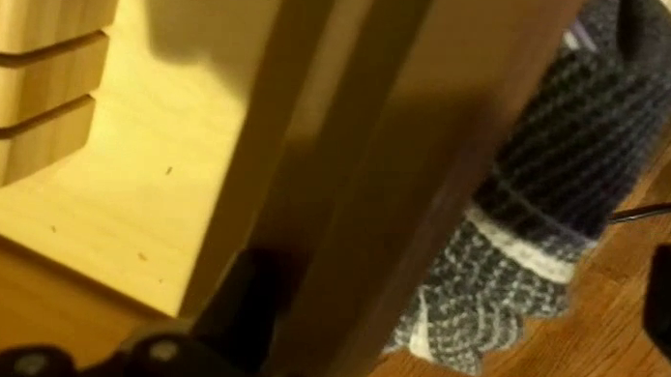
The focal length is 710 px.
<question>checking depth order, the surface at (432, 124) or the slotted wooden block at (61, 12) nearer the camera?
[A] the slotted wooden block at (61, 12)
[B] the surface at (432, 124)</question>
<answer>B</answer>
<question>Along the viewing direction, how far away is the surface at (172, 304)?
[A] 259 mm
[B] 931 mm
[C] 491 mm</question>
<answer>A</answer>
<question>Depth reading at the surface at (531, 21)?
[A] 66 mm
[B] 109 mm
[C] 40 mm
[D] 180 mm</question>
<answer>B</answer>
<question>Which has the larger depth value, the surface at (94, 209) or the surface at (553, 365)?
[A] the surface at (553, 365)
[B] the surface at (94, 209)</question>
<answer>A</answer>
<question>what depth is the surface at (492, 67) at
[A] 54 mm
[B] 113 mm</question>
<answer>B</answer>
